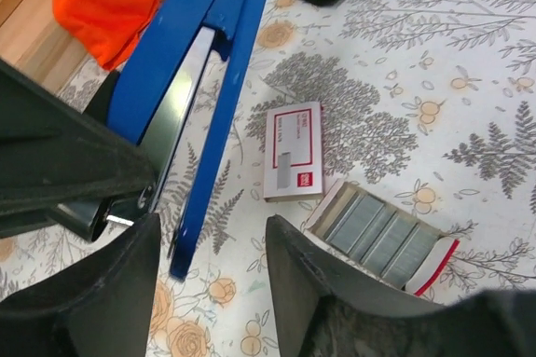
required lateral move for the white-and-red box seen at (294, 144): right
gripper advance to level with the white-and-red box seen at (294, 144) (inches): 4
